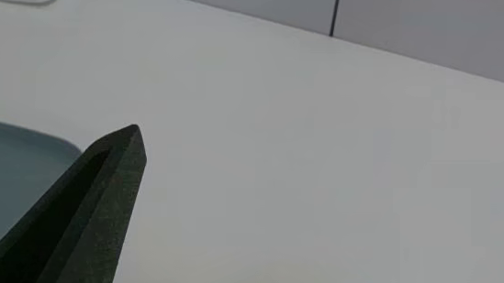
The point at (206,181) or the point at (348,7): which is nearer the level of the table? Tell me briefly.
The point at (206,181) is lower.

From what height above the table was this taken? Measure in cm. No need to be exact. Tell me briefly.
It's 37 cm up.

